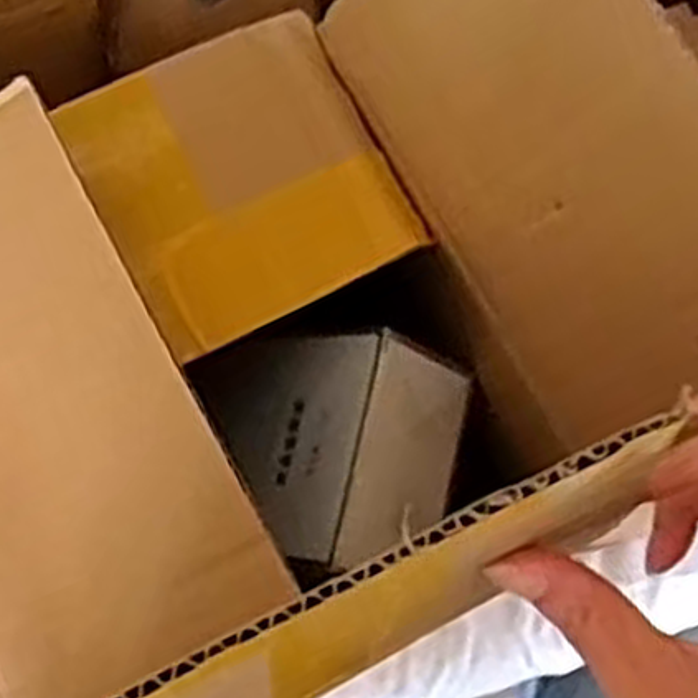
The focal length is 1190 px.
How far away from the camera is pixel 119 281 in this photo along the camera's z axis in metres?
0.32

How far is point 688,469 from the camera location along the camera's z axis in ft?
1.07

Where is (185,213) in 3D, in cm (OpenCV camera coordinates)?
(-5.1, -4.2, 36.6)

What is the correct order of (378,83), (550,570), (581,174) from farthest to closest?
(378,83), (581,174), (550,570)

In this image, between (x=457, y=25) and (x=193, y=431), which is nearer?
(x=193, y=431)

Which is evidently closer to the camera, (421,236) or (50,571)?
(50,571)

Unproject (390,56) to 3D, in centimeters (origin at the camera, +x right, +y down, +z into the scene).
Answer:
(1.2, -8.9, 36.8)

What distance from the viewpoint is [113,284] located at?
1.034 feet

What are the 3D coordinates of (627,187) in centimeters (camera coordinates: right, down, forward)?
(7.4, -4.3, 32.8)

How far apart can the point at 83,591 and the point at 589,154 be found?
0.18 m

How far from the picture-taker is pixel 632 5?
0.32 m

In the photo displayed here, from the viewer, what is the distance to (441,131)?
0.36 m

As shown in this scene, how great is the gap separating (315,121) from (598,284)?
0.340 feet

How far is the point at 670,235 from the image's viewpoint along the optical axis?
0.33 metres

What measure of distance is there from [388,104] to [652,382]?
0.385 ft

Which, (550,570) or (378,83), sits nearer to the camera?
(550,570)

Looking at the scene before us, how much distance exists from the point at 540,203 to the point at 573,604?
11.4cm

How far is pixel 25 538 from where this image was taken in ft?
1.05

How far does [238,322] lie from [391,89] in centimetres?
8.6

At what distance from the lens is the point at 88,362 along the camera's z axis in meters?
0.32

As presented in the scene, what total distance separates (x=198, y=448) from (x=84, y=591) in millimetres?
51

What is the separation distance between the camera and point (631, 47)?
316 mm

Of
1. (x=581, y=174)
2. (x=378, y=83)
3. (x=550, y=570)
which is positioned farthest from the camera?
(x=378, y=83)
